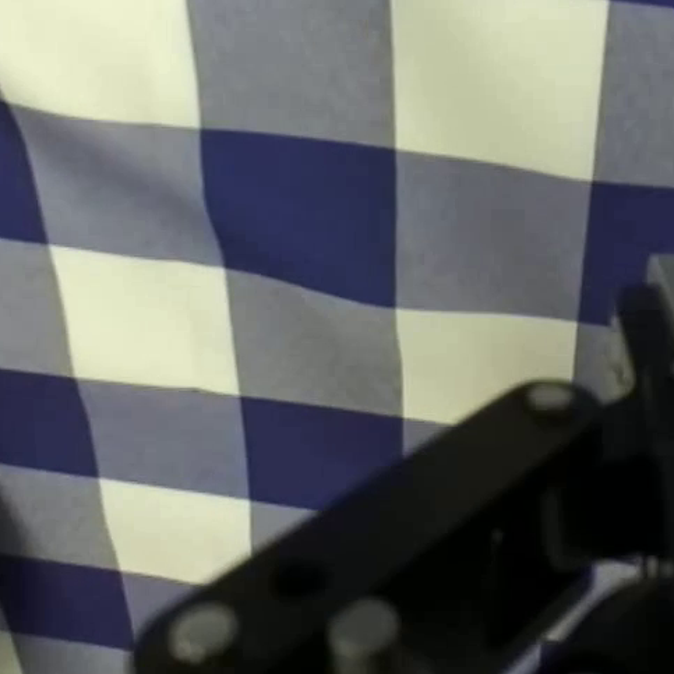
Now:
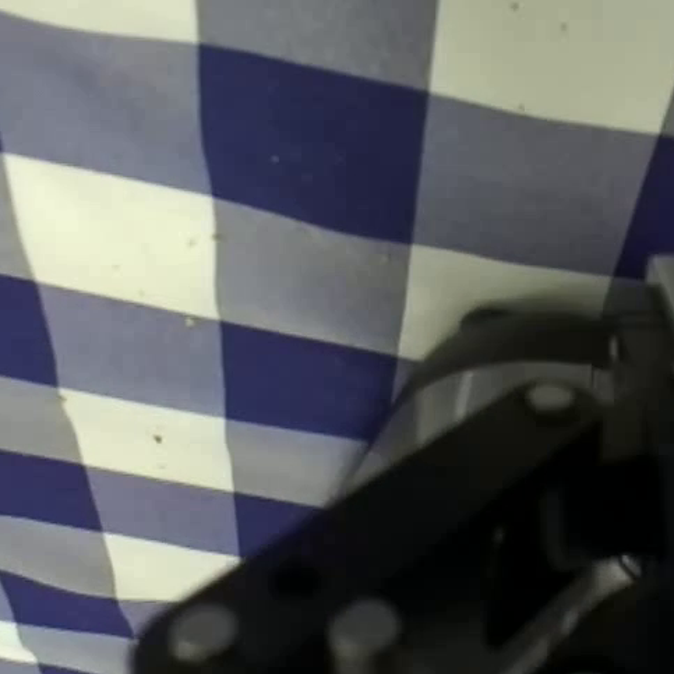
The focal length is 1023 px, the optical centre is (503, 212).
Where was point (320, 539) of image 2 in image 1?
on the gripper
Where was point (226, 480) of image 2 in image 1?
out of view
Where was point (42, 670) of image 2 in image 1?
out of view
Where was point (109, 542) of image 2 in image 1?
out of view
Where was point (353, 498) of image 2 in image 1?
on the gripper
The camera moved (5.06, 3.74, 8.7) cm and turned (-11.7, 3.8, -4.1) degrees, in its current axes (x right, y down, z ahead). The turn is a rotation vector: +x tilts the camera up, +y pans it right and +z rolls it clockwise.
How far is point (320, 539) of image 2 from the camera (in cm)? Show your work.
In image 1: it moves with the camera, so can't triangulate
Depth by eye ≈ 9.6 cm
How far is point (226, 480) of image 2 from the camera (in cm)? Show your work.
In image 1: out of view, so can't triangulate
Depth by eye ≈ 29.8 cm
